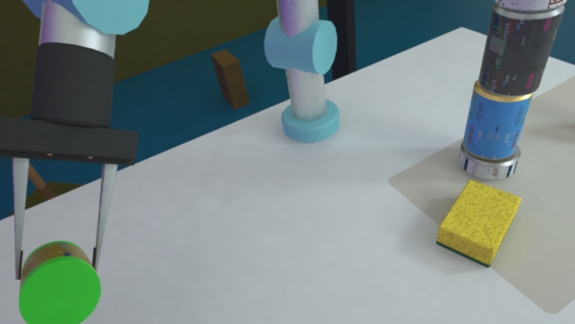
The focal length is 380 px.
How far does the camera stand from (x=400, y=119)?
0.735 m

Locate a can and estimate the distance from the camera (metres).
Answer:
[494,123], 0.525 metres

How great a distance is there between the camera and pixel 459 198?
520 millimetres

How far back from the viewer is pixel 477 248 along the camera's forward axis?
1.535ft

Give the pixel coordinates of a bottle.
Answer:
(58,286)

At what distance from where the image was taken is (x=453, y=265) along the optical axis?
0.487m

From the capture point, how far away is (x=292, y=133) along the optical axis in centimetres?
71.8

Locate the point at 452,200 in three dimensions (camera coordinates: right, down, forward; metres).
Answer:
(0.248, 0.057, 0.567)

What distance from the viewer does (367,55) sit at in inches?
103.05

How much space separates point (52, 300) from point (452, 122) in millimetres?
666

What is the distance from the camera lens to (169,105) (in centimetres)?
249.6

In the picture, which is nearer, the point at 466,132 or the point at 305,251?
the point at 305,251

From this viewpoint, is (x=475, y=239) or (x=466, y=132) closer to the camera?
(x=475, y=239)

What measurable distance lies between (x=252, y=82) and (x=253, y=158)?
1940mm

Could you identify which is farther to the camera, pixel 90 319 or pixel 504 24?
pixel 90 319

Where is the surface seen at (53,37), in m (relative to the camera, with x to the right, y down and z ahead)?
(-0.219, -0.116, 0.351)

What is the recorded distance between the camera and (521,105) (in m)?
0.502

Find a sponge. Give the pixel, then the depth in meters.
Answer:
(478, 222), 0.487 meters

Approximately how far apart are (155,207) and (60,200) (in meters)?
0.202

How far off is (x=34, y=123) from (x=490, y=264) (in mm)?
527
